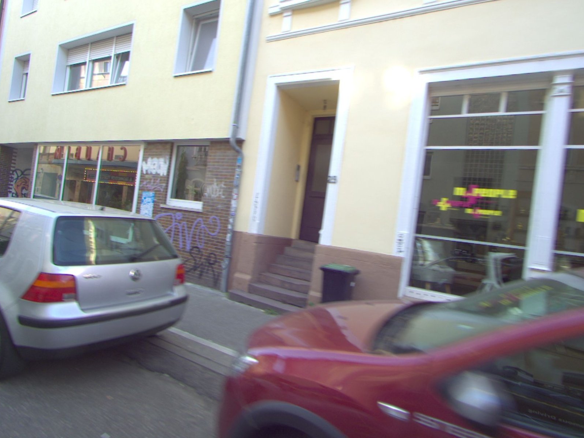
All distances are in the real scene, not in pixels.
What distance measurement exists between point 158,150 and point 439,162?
7088mm

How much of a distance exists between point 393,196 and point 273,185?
2.39 metres

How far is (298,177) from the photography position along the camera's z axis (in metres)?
7.59

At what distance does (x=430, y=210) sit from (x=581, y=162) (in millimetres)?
3237

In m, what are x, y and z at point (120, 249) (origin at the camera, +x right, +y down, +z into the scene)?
(-1.73, 0.29, 3.60)

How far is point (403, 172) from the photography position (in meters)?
5.33

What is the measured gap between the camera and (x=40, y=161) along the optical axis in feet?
36.0

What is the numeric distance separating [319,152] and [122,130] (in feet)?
15.4

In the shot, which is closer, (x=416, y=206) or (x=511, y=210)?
(x=416, y=206)

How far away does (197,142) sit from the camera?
760 centimetres

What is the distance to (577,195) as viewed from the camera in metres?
8.13

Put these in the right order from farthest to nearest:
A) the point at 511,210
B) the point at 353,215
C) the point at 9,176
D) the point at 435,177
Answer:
the point at 9,176 → the point at 435,177 → the point at 511,210 → the point at 353,215

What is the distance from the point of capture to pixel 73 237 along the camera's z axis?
369 cm

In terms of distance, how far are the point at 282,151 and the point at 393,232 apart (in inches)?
109

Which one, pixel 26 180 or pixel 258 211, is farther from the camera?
pixel 26 180

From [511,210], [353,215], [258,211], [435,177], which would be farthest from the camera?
[435,177]

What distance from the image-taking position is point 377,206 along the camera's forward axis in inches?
216

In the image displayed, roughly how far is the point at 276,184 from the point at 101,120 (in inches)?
207

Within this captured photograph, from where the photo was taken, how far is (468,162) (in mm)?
9285

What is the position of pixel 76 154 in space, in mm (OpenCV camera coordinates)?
(-7165, -2054, 11976)

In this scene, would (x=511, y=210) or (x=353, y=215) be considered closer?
(x=353, y=215)

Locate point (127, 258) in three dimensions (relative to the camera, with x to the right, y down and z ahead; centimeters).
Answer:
(-151, 35, 328)

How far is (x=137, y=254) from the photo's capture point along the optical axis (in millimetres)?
3499
